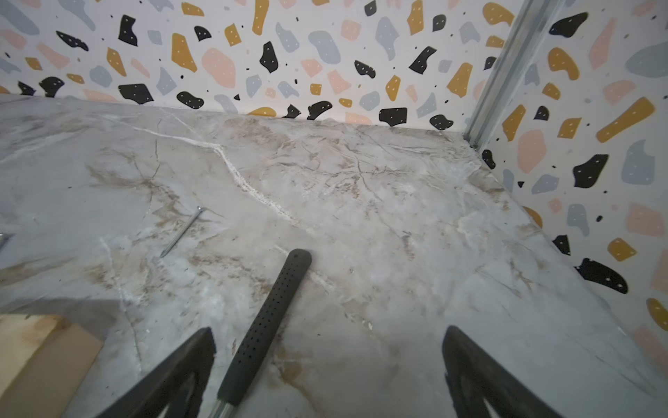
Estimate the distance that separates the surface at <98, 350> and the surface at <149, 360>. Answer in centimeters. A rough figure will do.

Approx. 3 cm.

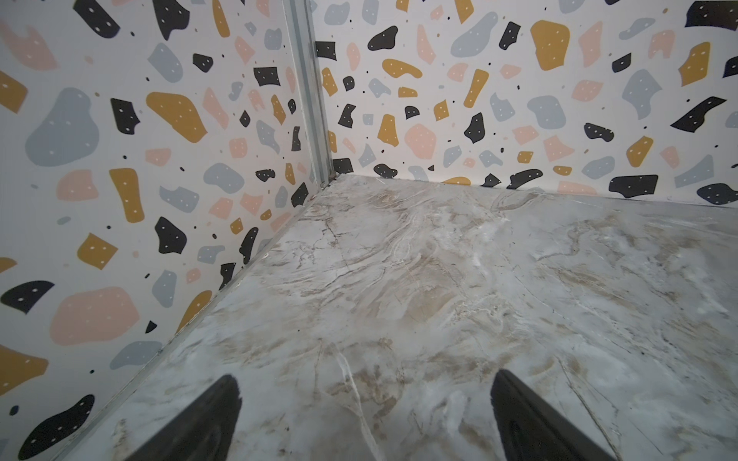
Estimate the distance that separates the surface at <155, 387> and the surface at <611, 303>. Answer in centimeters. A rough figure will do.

Approx. 42 cm.

